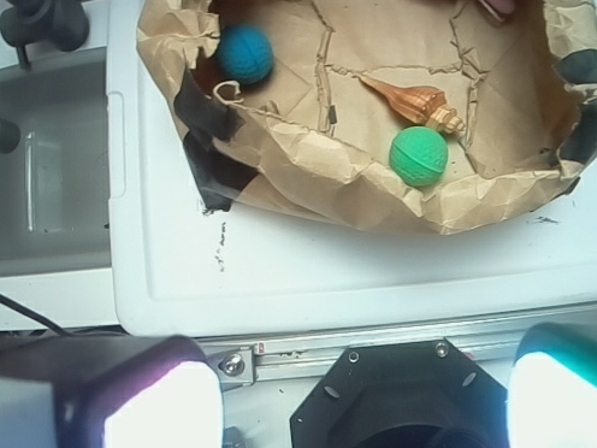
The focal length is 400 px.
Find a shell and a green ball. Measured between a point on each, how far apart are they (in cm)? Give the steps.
Shell: at (421, 105), depth ≈ 27.1 cm
Green ball: at (418, 148), depth ≈ 25.9 cm
Offset in the image plane ≈ 3.2 cm
Depth offset = 27.1 - 25.9 = 1.2 cm
Distance = sqrt(offset in the image plane^2 + depth offset^2) = sqrt(3.2^2 + 1.2^2) = 3.4 cm
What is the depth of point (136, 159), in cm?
30.0
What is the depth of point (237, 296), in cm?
29.0
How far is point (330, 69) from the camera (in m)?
0.300
